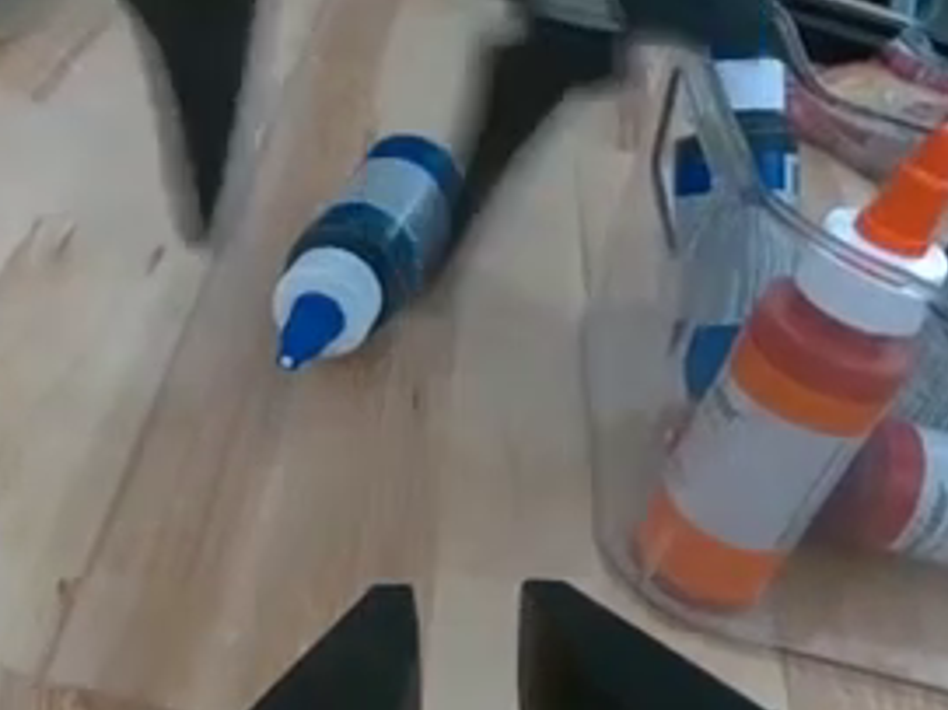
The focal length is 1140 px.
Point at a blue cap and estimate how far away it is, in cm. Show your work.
Pixel: (313, 330)
Endpoints: (276, 360), (335, 300)
Size in the image = sqrt((335 - 276)^2 + (360 - 300)^2) = 84 px
Real size: about 2.3 cm
Distance = focal length * real size / size in the image = 1140 * 2.3 / 84 = 31.2 cm
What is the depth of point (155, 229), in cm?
36.0
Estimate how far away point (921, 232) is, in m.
0.238
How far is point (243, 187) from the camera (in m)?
0.393
